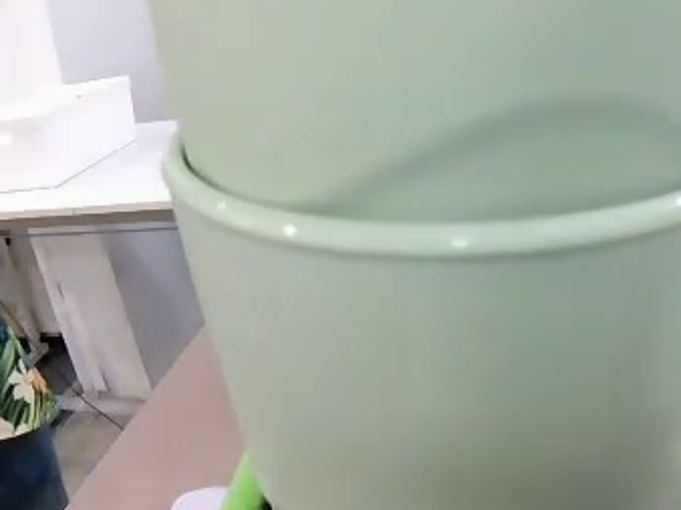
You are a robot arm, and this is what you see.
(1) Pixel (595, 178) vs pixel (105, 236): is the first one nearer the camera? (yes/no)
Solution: Yes.
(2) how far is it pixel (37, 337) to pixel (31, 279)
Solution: 25.4 centimetres.
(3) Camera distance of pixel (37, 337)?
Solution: 258.0 centimetres.
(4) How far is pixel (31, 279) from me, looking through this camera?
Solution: 245.9 centimetres.
